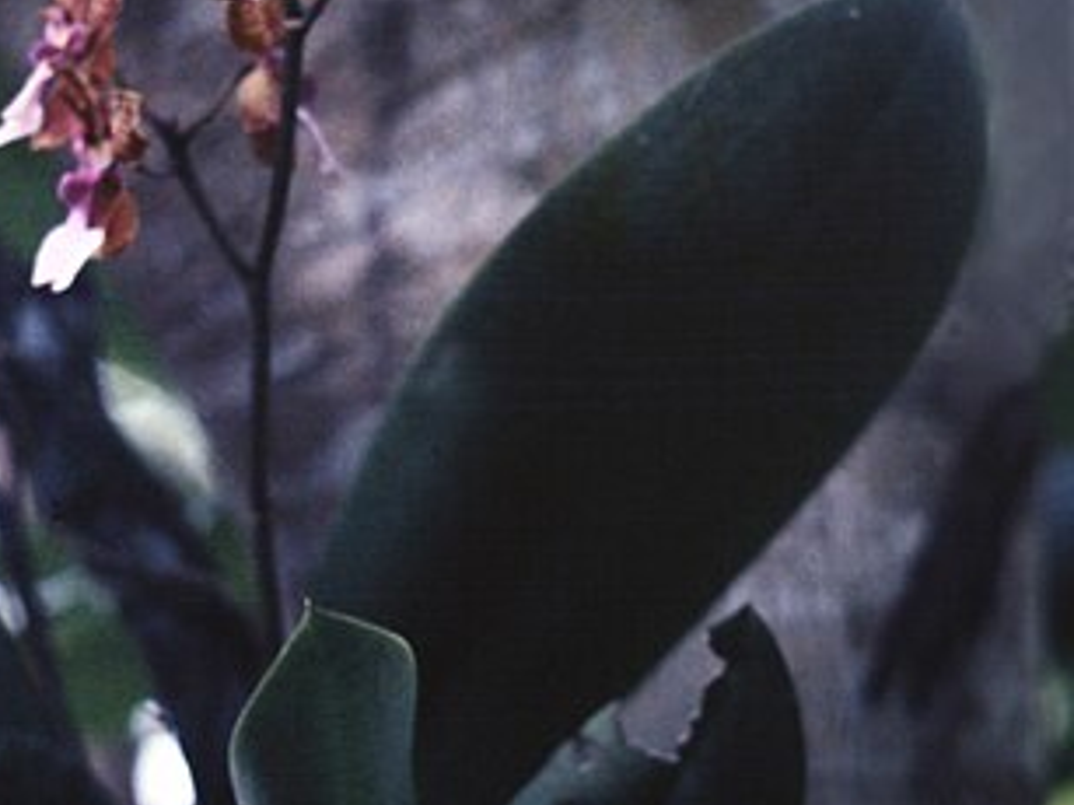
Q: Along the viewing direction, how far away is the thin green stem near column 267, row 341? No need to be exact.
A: 60 cm.
